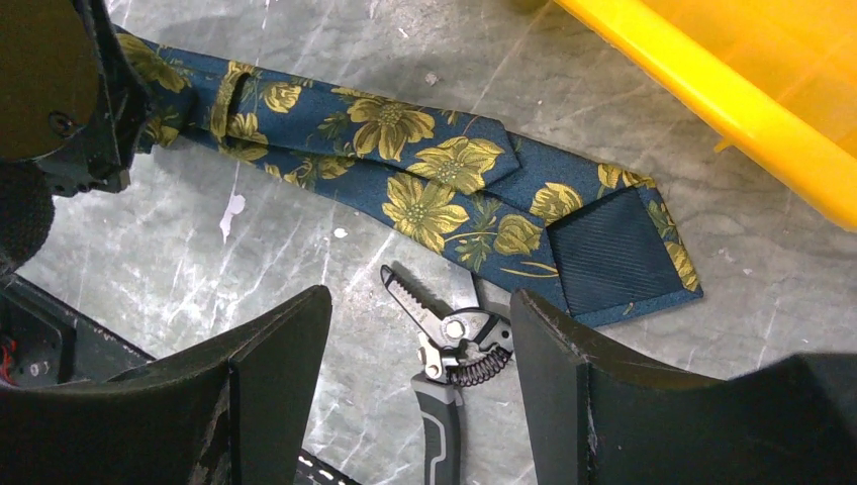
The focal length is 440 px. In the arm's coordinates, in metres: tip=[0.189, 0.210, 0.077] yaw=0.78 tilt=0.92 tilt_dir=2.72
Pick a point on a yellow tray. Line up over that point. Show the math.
Yellow tray: pixel (751, 58)
Spot straight below the gripper: (478, 277)
Gap right in the image ~ 0.105 m
Gap up in the image ~ 0.088 m
Image right, in the arm's axes = (cos(yaw), sin(yaw)) = (cos(0.78), sin(0.78)) = (0.711, 0.703)
Image up, in the arm's axes = (-sin(yaw), cos(yaw)) = (-0.703, 0.711)
Move = gap right * image right + gap up * image up = 0.105 * (0.711, 0.703) + 0.088 * (-0.703, 0.711) = (0.013, 0.136) m
New position = tip + move = (0.189, 0.210) + (0.013, 0.136) = (0.202, 0.346) m
Distance to move = sqrt(0.013**2 + 0.136**2) = 0.137 m
Lined up already (within 0.02 m)? 0.137 >= 0.02, so no
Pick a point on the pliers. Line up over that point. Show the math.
Pliers: pixel (465, 351)
Spot straight below the gripper: (478, 277)
Gap right in the image ~ -0.008 m
Gap up in the image ~ -0.037 m
Image right, in the arm's axes = (cos(yaw), sin(yaw)) = (cos(0.78), sin(0.78)) = (0.711, 0.703)
Image up, in the arm's axes = (-sin(yaw), cos(yaw)) = (-0.703, 0.711)
Move = gap right * image right + gap up * image up = -0.008 * (0.711, 0.703) + (-0.037) * (-0.703, 0.711) = (0.020, -0.032) m
New position = tip + move = (0.189, 0.210) + (0.020, -0.032) = (0.209, 0.178) m
Distance to move = sqrt(0.020**2 + (-0.032)**2) = 0.038 m
Lined up already (within 0.02 m)? 0.038 >= 0.02, so no
